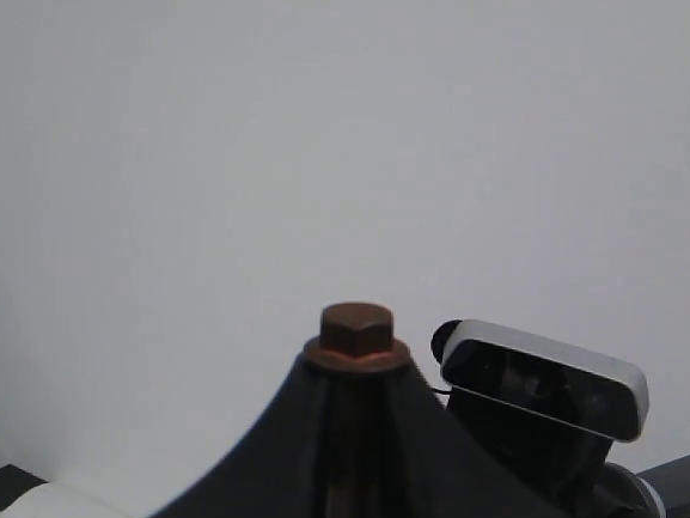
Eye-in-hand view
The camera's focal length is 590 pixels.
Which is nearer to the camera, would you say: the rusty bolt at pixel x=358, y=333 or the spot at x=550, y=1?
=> The rusty bolt at pixel x=358, y=333
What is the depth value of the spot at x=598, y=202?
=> Roughly 52 centimetres
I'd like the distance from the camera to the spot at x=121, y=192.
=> Roughly 61 centimetres
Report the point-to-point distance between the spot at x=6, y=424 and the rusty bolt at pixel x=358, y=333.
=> Roughly 72 centimetres
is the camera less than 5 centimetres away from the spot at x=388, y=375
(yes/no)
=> No
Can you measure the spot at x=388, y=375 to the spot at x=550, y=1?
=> Roughly 48 centimetres
